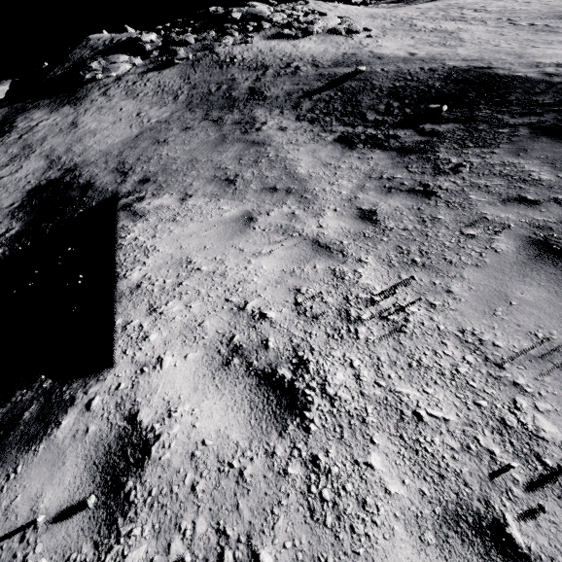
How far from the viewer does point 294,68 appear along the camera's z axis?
14.6m

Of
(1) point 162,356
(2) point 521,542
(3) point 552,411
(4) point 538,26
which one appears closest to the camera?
(2) point 521,542

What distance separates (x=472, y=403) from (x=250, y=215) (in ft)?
13.9

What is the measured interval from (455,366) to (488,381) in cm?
22

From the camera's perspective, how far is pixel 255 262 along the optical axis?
3818mm

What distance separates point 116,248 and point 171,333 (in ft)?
8.94

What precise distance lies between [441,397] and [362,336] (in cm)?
74

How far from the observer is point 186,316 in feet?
9.88

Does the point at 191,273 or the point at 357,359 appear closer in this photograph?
the point at 357,359

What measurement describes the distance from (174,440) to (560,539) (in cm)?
207

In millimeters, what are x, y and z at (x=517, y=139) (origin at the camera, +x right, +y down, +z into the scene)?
(4441, -2651, 5641)

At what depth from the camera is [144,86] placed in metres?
16.2

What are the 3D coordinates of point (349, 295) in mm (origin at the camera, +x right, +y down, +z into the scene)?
(696, 141, 3113)

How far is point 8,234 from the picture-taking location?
819 centimetres

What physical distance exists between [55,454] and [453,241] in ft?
13.6

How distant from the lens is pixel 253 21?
21192 millimetres

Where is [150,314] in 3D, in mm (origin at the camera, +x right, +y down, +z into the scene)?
(-1280, 329, 3115)

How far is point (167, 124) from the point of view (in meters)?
12.1

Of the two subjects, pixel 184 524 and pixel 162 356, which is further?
pixel 162 356

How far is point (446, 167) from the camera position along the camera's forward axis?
5.40 metres

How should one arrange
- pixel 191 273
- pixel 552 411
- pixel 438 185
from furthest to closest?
pixel 438 185 → pixel 191 273 → pixel 552 411

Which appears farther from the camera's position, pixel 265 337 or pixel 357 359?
pixel 265 337

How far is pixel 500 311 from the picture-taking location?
104 inches
